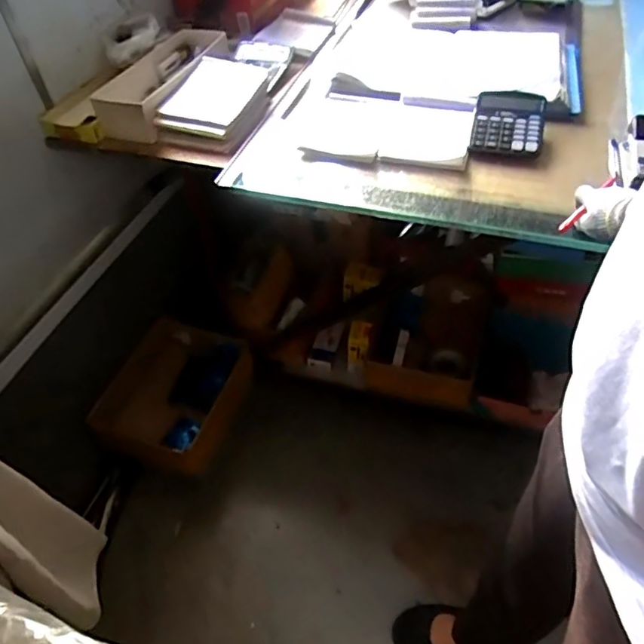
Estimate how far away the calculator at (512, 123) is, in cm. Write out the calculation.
Edges: (472, 124), (544, 124)
Physical size ≈ 12.1 cm
Size in pixels = 544 − 472 = 72 px
Focal length ≈ 540 px
Depth = focal length × physical size / size in pixels = 540 × 12.1 / 72 = 90.8 cm
